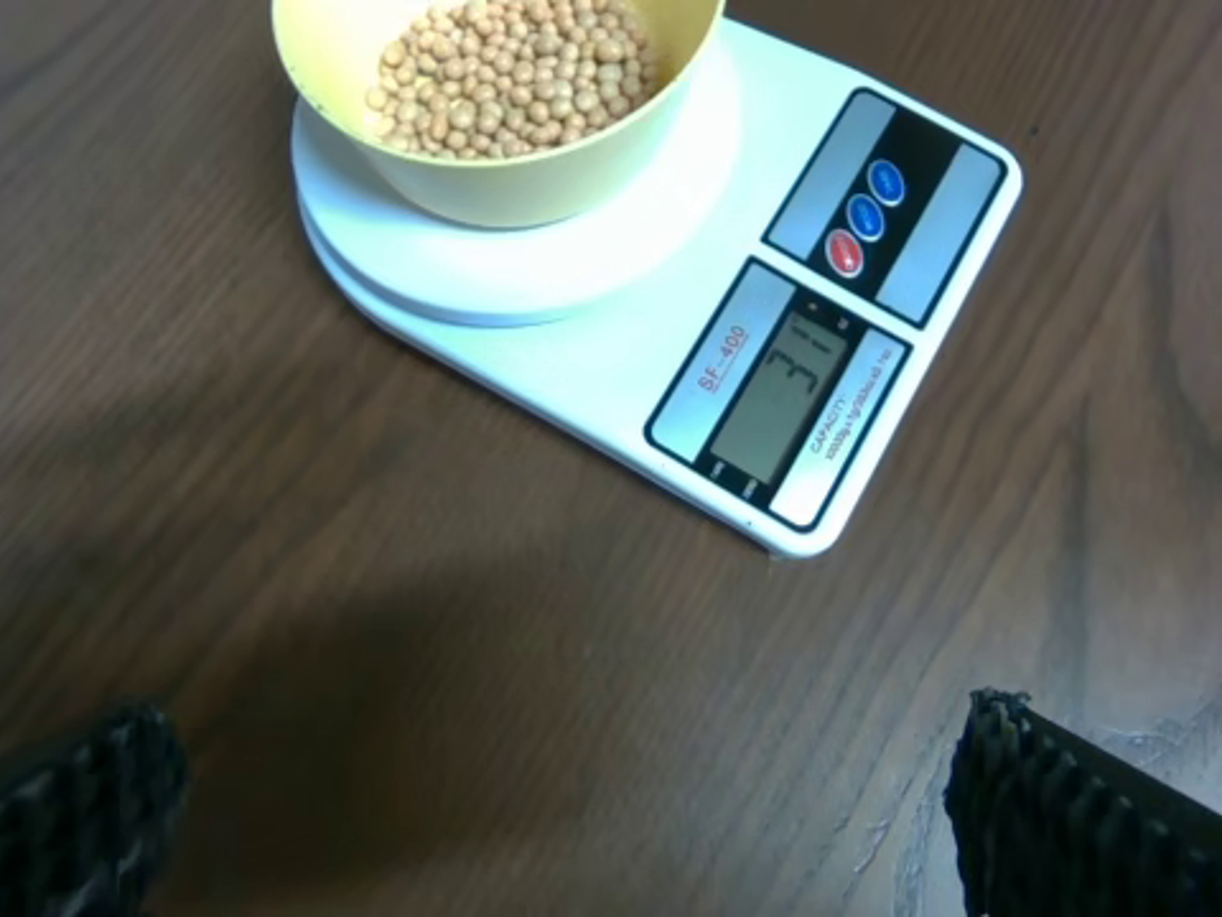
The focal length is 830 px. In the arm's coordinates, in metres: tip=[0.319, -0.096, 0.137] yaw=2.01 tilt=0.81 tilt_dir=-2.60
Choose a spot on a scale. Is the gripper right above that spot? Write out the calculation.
Scale: pixel (515, 278)
Going straight down, the gripper lands at: (624, 759)
Error right in the picture ≈ -0.028 m
Error up in the picture ≈ 0.131 m
Picture right, in the arm's axes = (cos(yaw), sin(yaw)) = (cos(2.01), sin(2.01)) = (-0.425, 0.905)
Picture up, in the arm's axes = (-sin(yaw), cos(yaw)) = (-0.905, -0.425)
Move = error right × picture right + error up × picture up = -0.028 × (-0.425, 0.905) + 0.131 × (-0.905, -0.425) = (-0.107, -0.081) m
New position = tip + move = (0.319, -0.096) + (-0.107, -0.081) = (0.212, -0.177) m
Length of the move = √((-0.107)² + (-0.081)²) = 0.134 m
Lined up (within 0.02 m)? 0.134 ≥ 0.02, so no
